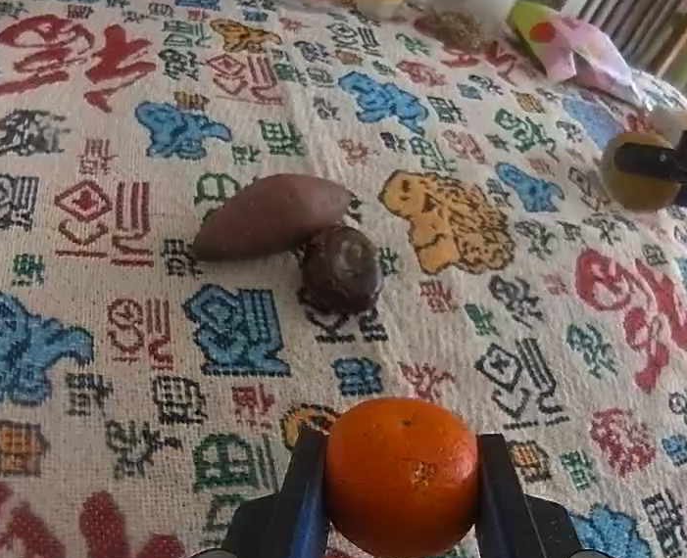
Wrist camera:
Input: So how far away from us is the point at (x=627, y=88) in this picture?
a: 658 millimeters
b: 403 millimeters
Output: a
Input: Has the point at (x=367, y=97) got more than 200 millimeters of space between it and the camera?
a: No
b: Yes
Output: b
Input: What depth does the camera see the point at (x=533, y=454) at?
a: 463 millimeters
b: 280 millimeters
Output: b
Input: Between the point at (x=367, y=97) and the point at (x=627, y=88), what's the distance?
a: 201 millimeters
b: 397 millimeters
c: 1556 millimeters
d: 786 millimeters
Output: b
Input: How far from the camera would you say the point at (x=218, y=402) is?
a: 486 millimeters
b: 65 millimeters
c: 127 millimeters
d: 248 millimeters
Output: d
